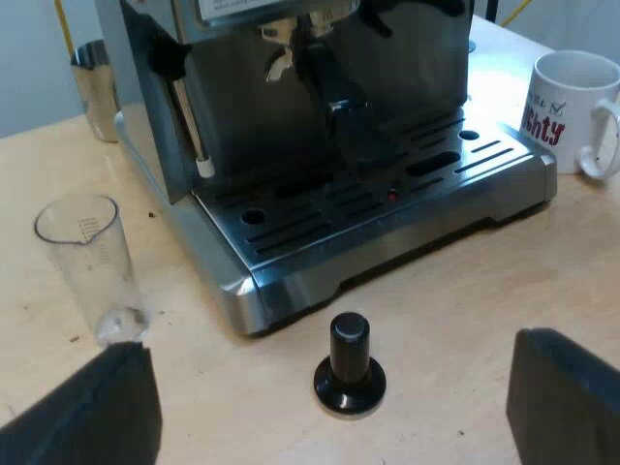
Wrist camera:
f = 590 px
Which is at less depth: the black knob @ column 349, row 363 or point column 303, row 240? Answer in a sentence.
In the depth comparison of the black knob @ column 349, row 363 and point column 303, row 240, the closer one is the black knob @ column 349, row 363.
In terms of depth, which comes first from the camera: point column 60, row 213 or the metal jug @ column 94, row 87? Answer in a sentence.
Checking point column 60, row 213 against the metal jug @ column 94, row 87, the one with less depth is point column 60, row 213.
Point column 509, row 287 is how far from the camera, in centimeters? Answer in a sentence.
The z-distance from the camera to point column 509, row 287 is 47.6cm.
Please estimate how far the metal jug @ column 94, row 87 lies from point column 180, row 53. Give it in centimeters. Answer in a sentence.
Point column 180, row 53 lies at a distance from the metal jug @ column 94, row 87 of about 25.7cm.
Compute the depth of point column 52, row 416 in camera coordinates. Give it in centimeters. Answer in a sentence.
The camera depth at point column 52, row 416 is 8.6cm.
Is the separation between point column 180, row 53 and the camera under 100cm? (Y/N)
Y
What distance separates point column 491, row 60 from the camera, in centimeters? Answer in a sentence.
In this image, the depth of point column 491, row 60 is roughly 78.6cm.
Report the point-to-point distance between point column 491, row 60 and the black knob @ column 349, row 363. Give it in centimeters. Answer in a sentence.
Point column 491, row 60 and the black knob @ column 349, row 363 sit about 56.7cm from each other.
